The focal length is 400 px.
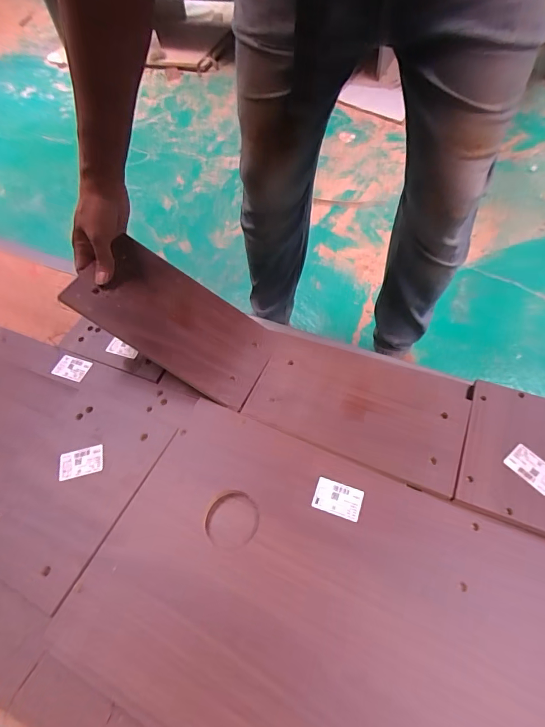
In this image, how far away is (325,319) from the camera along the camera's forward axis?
45.07 inches

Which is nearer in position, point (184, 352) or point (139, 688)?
point (139, 688)

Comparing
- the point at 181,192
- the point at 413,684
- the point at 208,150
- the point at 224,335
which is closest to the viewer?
the point at 413,684

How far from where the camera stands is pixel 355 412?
1.975 ft

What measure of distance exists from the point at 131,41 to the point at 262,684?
2.374 feet

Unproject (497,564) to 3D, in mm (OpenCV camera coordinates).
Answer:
(269, 239, 472)

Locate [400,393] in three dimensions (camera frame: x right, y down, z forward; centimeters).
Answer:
(20.2, 4.5, 62.1)

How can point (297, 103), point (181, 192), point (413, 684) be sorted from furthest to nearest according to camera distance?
point (181, 192) → point (297, 103) → point (413, 684)

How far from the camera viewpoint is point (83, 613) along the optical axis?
476mm

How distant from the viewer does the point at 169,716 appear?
16.43 inches

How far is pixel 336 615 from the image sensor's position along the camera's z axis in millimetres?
465

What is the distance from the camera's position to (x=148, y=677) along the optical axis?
44.1 centimetres

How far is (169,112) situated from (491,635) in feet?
6.808

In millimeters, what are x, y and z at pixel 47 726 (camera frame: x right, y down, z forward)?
(-239, 385, 434)

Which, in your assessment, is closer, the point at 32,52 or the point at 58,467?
the point at 58,467

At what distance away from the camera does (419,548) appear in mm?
496

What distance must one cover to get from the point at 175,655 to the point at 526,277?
1.299m

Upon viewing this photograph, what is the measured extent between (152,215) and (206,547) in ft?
4.035

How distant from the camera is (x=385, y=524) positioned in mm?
514

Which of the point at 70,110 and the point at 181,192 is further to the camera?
the point at 70,110

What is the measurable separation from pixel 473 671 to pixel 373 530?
167 mm

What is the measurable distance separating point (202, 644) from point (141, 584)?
0.334 feet

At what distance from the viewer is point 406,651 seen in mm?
441
